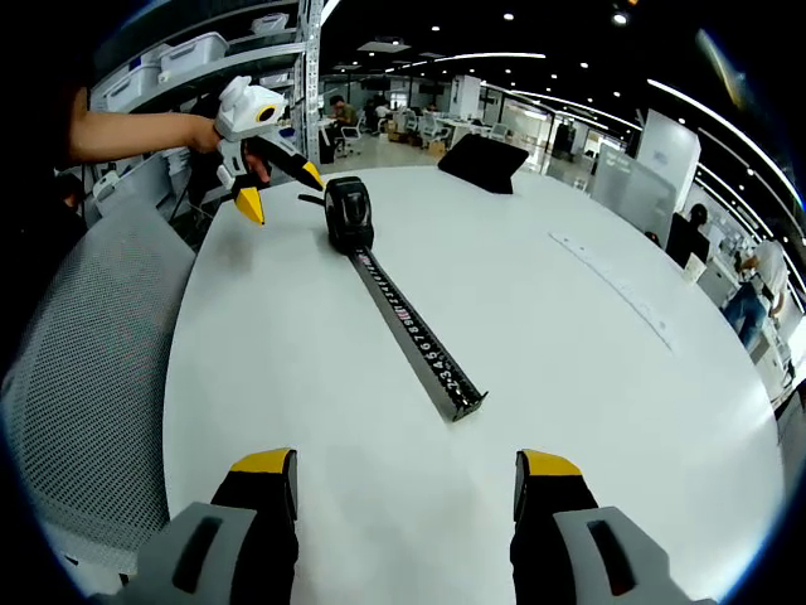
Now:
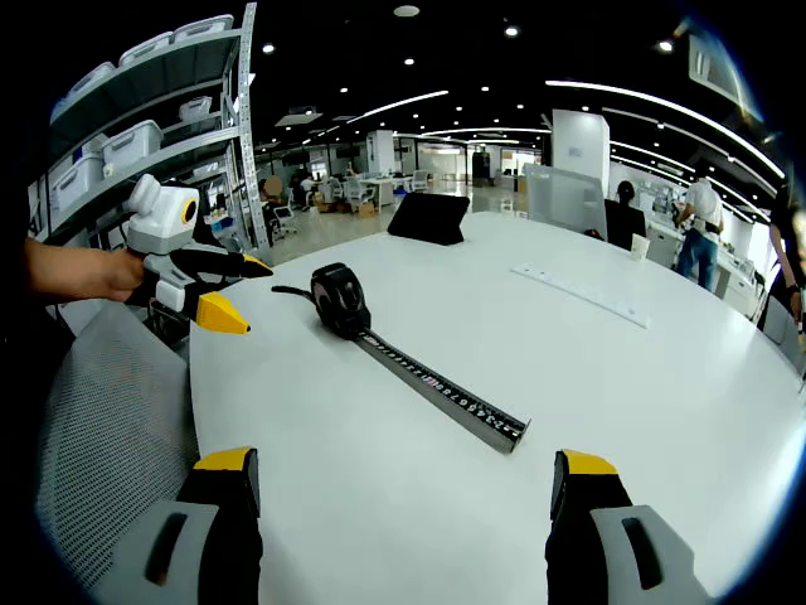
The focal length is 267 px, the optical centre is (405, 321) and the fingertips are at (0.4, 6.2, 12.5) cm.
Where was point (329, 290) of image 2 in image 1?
[335, 200]
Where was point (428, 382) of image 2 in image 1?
[400, 314]
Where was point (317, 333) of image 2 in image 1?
[319, 241]
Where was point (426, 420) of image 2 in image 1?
[384, 357]
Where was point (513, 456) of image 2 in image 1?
[455, 427]
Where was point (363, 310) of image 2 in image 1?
[367, 228]
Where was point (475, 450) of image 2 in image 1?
[419, 406]
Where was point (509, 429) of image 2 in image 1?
[461, 393]
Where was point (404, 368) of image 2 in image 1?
[383, 294]
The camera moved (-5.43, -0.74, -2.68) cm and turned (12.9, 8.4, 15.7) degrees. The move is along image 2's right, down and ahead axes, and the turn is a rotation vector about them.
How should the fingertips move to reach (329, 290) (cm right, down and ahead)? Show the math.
Same point in image 1: (335, 200)
Lens distortion: too large to triangulate
Estimated depth ≈ 32.2 cm
Right of the camera ≈ -9.6 cm
Down from the camera ≈ -3.8 cm
Offset = (right, down, depth) - fingertips = (-9.6, -3.8, 32.2) - (0.4, 6.2, 12.5) = (-10.0, -10.0, 19.7) cm
Is that point where the fingertips would close? no
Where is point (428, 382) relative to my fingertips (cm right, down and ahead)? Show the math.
Same point in image 1: (400, 314)
Lens distortion: small
Without the rotation = (400, 314) rotated by (-12.9, -8.4, -15.7) degrees = (367, 382)
Disparity in x = 367 - 428 = -61 px
Pixels from centre = 367 - 405 = -38 px
Depth = (focal length * move right - pixels from centre * move ahead) / disparity = (267 * (-5.43) - (-38) * (-2.68)) / (-61) = (-1449.81 - 101.84) / (-61) = -1551.65 / (-61) = 25.4 cm
Right of the camera ≈ 2.2 cm
Down from the camera ≈ 6.0 cm
Offset = (right, down, depth) - fingertips = (2.2, 6.0, 25.4) - (0.4, 6.2, 12.5) = (1.8, -0.2, 12.9) cm
Is that point where the fingertips would close? no
